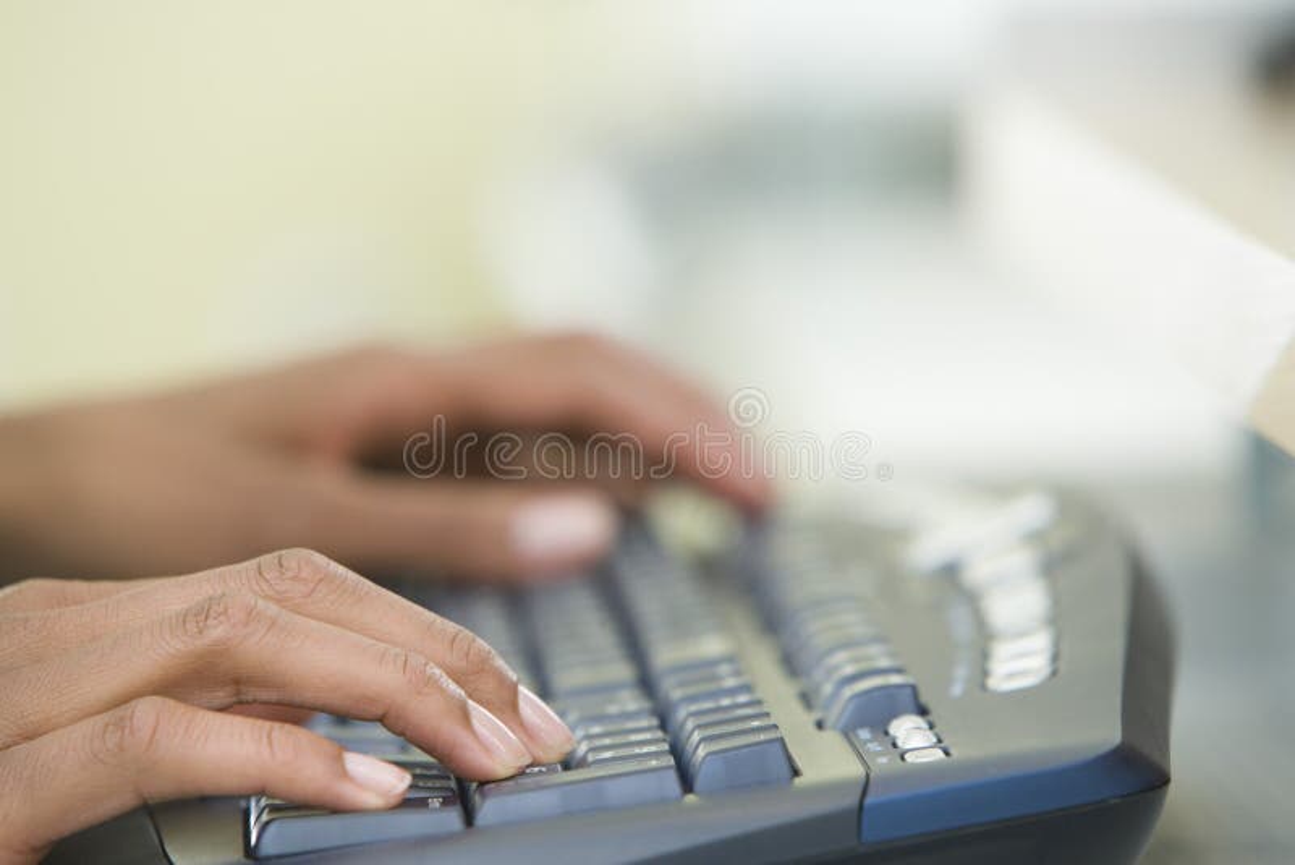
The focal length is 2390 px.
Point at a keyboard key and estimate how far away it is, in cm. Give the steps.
Pixel: (356, 826)
Endpoints: (248, 836), (458, 801)
Apparent size = √((458 - 248)² + (836 - 801)²) = 213 px
True size ≈ 3.6 cm
Depth = focal length × true size / apparent size = 2390 × 3.6 / 213 = 40.4 cm
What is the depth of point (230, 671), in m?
0.421
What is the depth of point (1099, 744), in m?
0.404
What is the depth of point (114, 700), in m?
0.421
